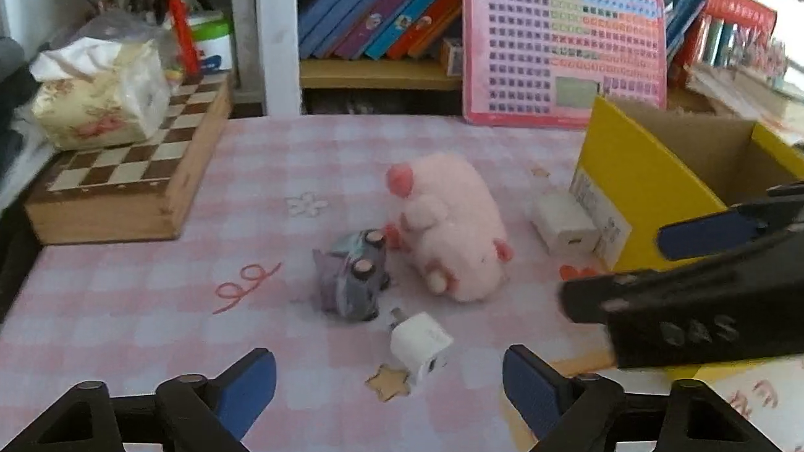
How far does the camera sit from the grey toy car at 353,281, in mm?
It's about 280 millimetres away.
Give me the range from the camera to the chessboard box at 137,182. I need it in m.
The depth is 0.332 metres.
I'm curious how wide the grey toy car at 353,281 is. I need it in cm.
4.7 centimetres or so.
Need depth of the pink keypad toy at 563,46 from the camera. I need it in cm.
That's 53.4 centimetres.
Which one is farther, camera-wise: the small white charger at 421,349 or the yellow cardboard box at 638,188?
The yellow cardboard box sits farther back.
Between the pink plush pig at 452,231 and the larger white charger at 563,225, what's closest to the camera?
It looks like the pink plush pig is nearer.
